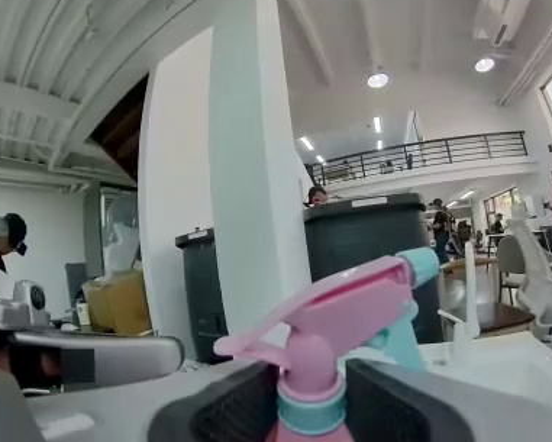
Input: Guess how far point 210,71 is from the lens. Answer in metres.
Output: 0.748
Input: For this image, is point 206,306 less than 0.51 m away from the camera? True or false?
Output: False.
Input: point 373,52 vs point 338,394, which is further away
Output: point 373,52
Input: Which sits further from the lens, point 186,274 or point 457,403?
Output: point 186,274
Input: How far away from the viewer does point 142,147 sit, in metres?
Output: 1.332
